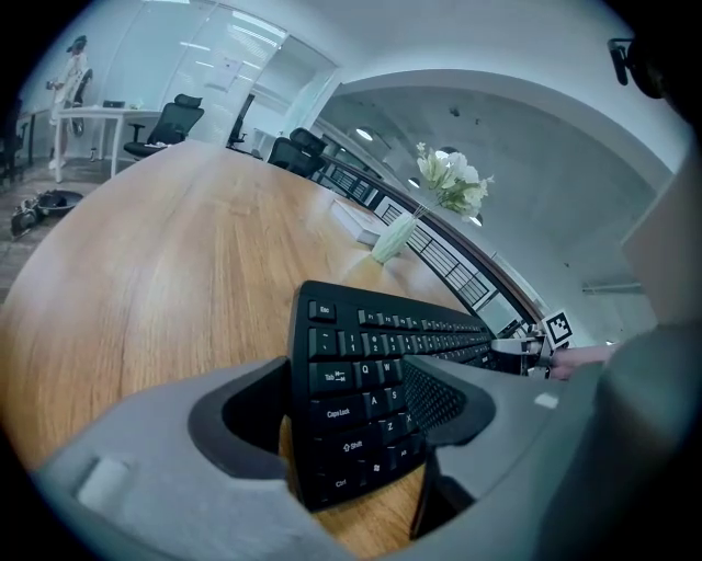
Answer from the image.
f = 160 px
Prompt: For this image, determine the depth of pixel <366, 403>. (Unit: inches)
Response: Around 3.5 inches

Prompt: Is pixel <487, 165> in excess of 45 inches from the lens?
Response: Yes

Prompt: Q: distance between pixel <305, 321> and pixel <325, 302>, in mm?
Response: Around 18 millimetres

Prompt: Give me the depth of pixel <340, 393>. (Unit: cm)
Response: Around 8.7 centimetres

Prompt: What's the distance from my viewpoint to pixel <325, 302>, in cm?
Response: Around 11.1 centimetres

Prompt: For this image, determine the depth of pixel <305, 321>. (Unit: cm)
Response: Around 10.2 centimetres

